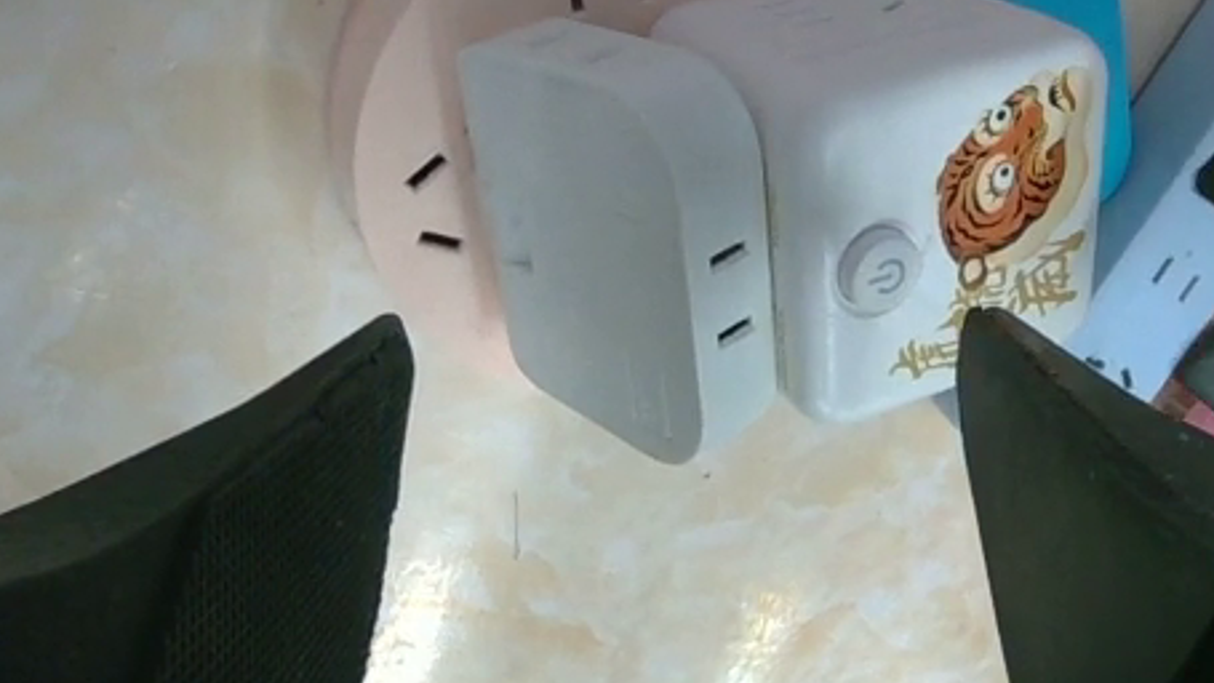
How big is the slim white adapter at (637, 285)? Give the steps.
Real size ≈ 6.7 cm
Edge pixels: (596, 28), (665, 460)
Apparent size = √((665 − 596)² + (460 − 28)²) = 437 px
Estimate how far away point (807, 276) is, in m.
0.166
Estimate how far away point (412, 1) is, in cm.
18.6
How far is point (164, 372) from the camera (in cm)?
22.4
